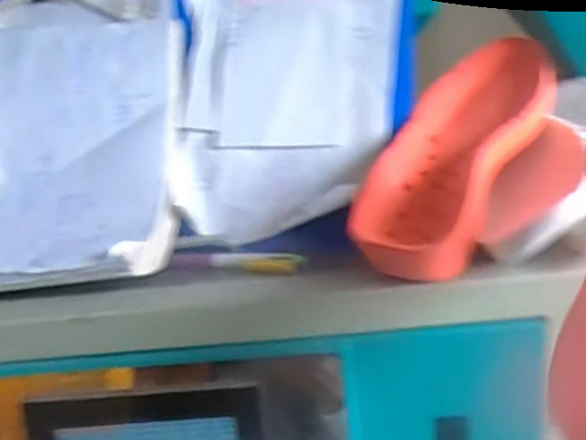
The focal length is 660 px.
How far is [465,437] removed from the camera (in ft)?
1.992

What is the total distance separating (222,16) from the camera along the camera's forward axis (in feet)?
2.412

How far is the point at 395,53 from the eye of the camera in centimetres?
67.2

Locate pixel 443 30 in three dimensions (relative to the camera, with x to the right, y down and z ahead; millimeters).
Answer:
(246, -309, 1068)

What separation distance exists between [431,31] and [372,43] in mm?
425

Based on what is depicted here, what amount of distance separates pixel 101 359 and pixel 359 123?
0.333m

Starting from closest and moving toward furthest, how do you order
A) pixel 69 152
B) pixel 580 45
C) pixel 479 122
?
pixel 479 122 → pixel 69 152 → pixel 580 45

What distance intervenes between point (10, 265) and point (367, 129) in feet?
1.182

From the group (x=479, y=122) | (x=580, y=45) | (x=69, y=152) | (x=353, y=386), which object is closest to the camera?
(x=353, y=386)

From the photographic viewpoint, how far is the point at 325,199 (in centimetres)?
60.4

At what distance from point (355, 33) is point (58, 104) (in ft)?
1.068

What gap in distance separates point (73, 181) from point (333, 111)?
0.275 m

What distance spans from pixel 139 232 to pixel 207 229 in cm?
6.5

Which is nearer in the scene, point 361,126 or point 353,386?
point 353,386

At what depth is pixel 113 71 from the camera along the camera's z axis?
720 mm

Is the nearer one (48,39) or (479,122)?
(479,122)

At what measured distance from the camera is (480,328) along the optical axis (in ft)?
1.873

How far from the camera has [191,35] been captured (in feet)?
2.403

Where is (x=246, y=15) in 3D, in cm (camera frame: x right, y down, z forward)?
(-5.2, -22.6, 73.2)

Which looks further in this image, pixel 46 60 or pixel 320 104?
pixel 46 60

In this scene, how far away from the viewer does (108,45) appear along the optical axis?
73.1cm

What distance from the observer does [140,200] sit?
0.658 m

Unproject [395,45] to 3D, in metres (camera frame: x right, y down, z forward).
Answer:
(0.105, -0.180, 0.674)
